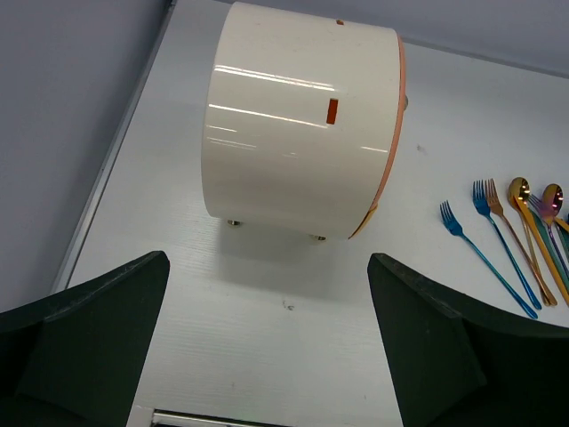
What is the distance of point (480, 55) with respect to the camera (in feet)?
2.375

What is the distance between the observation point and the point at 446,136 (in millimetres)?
611

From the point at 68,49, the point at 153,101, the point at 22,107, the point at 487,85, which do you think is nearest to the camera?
the point at 22,107

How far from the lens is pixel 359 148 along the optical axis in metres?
0.286

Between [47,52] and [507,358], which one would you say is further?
[47,52]

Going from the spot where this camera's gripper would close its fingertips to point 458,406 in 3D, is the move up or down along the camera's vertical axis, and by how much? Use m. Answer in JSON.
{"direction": "down", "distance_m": 0.026}

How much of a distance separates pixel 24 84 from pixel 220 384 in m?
0.402

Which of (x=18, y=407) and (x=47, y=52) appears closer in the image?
(x=18, y=407)

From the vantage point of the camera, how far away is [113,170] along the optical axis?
0.509m

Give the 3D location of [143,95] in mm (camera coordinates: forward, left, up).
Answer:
(565, 224, 202)

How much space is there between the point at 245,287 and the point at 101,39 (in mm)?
417

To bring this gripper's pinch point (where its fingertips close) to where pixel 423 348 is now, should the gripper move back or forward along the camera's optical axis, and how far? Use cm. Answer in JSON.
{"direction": "back", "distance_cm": 5.4}

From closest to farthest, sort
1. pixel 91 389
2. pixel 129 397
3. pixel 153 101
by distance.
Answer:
pixel 91 389 → pixel 129 397 → pixel 153 101

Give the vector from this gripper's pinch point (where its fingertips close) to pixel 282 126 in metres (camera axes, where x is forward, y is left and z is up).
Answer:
(0.129, -0.007, 0.091)

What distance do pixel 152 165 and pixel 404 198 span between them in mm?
393

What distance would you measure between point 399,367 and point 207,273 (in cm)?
37.8

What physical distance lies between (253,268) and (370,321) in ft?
0.569

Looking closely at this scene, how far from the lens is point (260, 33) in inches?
11.79

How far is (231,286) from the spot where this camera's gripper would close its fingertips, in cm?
32.8

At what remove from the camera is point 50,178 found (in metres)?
0.432

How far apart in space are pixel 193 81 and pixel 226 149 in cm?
36.9

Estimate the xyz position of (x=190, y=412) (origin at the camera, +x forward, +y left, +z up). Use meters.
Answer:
(0.400, 0.104, -0.224)

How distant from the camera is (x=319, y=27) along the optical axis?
0.316 m

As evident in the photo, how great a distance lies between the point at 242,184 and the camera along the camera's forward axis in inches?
11.90

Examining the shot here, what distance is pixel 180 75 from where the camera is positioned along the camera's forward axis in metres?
0.590

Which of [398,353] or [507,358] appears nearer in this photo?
[507,358]

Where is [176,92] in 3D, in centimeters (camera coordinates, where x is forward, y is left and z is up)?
(57.5, 17.3, 21.1)
